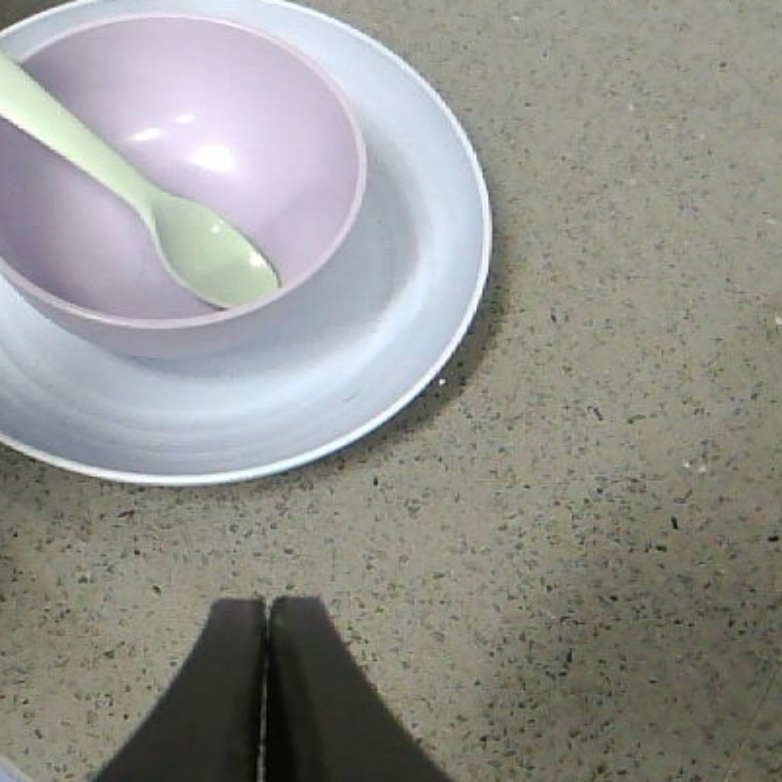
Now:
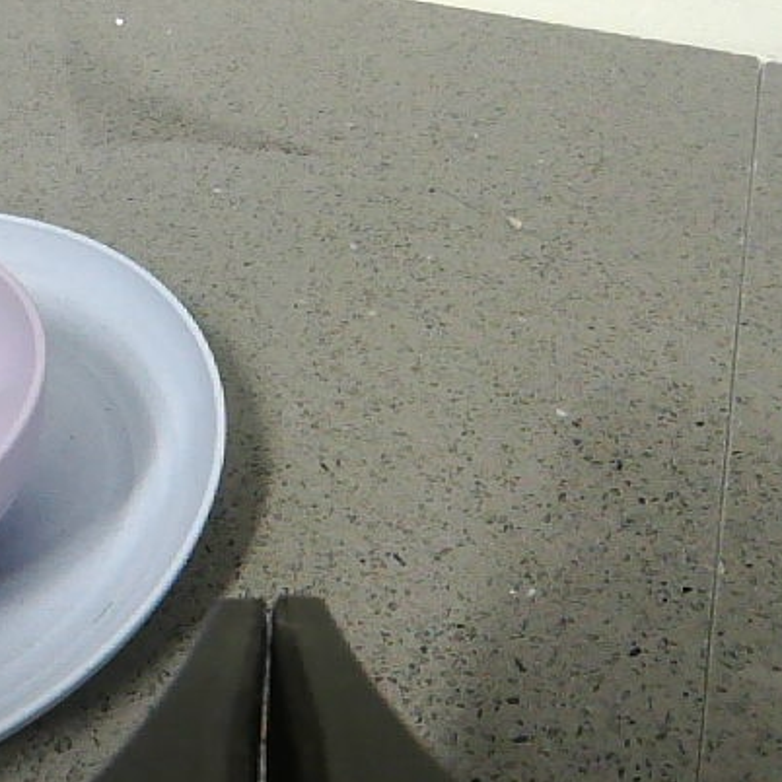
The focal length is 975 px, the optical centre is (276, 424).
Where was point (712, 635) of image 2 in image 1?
out of view
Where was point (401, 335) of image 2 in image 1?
[653, 211]
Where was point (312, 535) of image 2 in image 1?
[529, 375]
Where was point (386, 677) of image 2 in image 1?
[563, 504]
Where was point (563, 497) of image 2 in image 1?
[755, 396]
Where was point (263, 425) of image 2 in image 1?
[509, 267]
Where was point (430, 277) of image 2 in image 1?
[697, 158]
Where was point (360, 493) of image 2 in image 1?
[580, 349]
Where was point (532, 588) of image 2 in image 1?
[703, 466]
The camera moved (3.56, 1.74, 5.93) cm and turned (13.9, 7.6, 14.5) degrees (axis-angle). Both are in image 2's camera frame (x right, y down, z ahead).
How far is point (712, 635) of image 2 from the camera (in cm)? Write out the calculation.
Same point in image 1: out of view, so can't triangulate
Estimated depth ~ 26.4 cm
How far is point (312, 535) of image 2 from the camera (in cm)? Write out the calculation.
Same point in image 1: (529, 375)
Lens distortion: small
Without the rotation = (529, 375) rotated by (-13.9, -7.6, -14.5) degrees = (407, 565)
Parallax in x = 407 - 312 = 95 px
Pixels from centre = 407 - 276 = 131 px
Depth = (focal length * move right - pixels from centre * move ahead) / parallax = (975 * 3.56 - 131 * 5.93) / 95 = (3471 - 776.83) / 95 = 2694.17 / 95 = 28.4 cm
